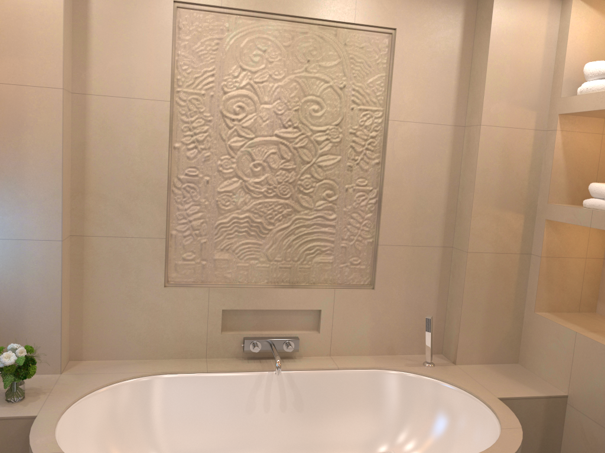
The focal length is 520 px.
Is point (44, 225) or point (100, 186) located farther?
point (100, 186)

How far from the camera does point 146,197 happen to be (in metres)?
2.44

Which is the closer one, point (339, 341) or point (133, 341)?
point (133, 341)

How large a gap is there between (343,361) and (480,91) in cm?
152

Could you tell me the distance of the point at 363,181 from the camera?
2685 mm

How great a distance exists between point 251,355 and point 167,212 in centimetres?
84

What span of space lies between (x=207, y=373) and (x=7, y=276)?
965mm

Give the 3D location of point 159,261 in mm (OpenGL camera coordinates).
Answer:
(-682, -165, -2495)

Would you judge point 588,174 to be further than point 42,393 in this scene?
Yes

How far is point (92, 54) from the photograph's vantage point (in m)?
2.31

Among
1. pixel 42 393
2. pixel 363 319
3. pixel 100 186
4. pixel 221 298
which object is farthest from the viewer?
pixel 363 319

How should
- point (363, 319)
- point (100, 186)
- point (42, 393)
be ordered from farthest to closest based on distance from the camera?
point (363, 319)
point (100, 186)
point (42, 393)

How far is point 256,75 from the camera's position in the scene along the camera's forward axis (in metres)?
2.50

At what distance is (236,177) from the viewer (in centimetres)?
255

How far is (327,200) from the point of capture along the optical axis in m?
2.66

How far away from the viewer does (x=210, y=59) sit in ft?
8.03

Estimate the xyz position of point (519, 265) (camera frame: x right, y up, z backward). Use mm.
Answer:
(1133, -202, -2741)

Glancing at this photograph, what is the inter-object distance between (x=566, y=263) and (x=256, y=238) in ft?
5.26

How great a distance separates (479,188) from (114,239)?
5.88 feet

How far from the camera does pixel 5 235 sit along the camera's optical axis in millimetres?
2199

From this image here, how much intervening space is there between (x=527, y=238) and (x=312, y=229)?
113 cm

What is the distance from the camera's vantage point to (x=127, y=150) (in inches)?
94.5

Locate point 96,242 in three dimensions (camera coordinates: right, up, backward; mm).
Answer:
(-952, -72, -2424)
